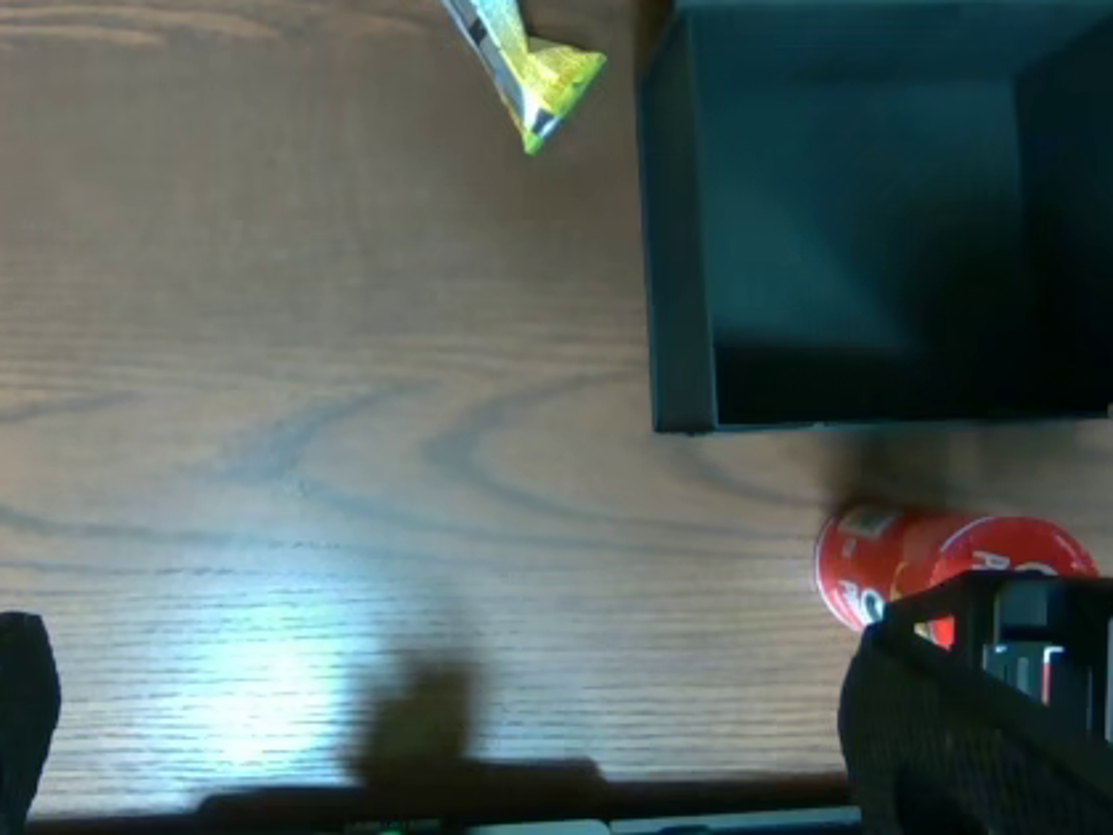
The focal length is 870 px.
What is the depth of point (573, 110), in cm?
43.9
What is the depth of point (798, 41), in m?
0.387
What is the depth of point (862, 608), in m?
0.375
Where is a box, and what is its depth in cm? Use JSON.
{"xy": [899, 210], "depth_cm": 43.4}
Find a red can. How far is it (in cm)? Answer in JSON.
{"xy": [894, 547], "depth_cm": 35.4}
